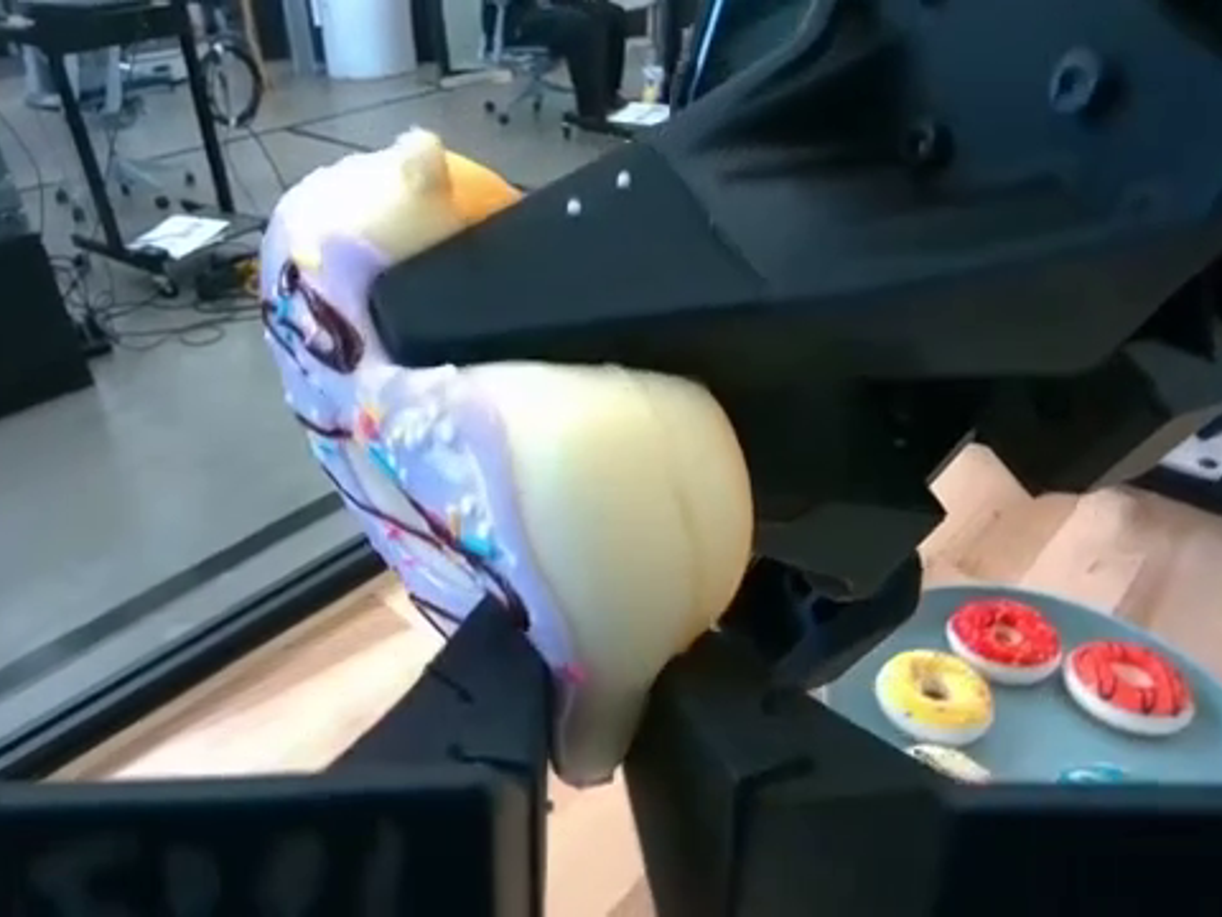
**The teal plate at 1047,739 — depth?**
Approximately 36.9 cm.

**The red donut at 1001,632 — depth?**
Approximately 40.4 cm.

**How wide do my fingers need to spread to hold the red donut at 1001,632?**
Roughly 5.2 cm.

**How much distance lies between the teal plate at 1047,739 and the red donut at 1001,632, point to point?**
It comes to 5.5 cm.

